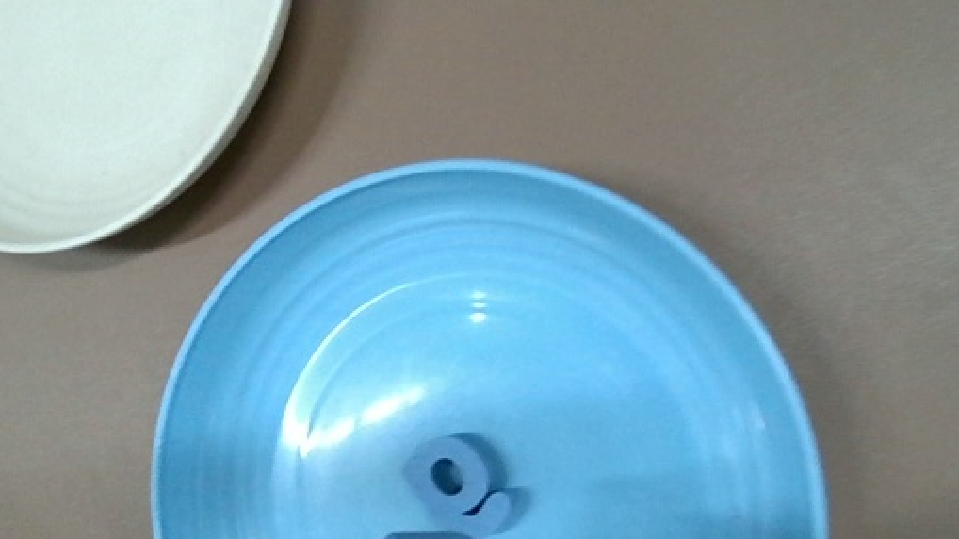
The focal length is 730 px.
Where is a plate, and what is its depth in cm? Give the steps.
Pixel: (505, 304)
Endpoints: (159, 422), (814, 447)
Span in the image = √((814 - 159)² + (447 - 422)²) = 655 px
Real span ≈ 19.1 cm
Distance from the camera = focal length × real span / span in the image = 730 × 19.1 / 655 = 21.3 cm
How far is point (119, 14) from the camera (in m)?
0.268
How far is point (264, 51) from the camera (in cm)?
22.6
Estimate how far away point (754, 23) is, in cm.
20.8
